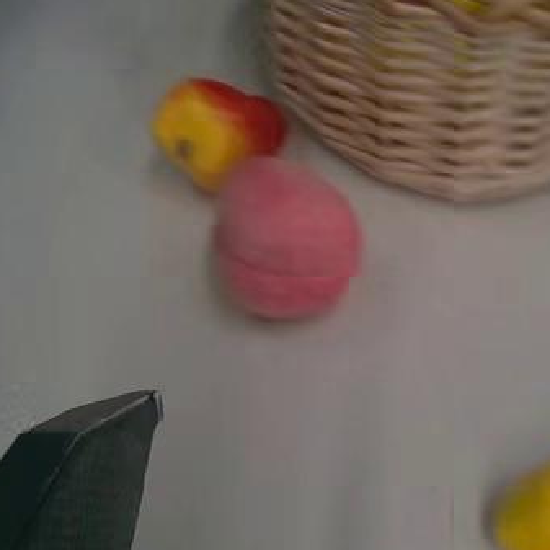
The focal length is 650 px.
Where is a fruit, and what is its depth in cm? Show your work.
Pixel: (209, 126)
Edge pixels: (169, 157), (260, 97)
Span in pixels = √((260 − 169)² + (157 − 97)²) = 109 px
True span ≈ 4.9 cm
Depth = focal length × true span / span in pixels = 650 × 4.9 / 109 = 29.2 cm
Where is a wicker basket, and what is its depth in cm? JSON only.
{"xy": [464, 90], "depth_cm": 25.9}
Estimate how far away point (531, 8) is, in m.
0.227
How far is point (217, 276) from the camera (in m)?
0.287
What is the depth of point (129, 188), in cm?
31.1
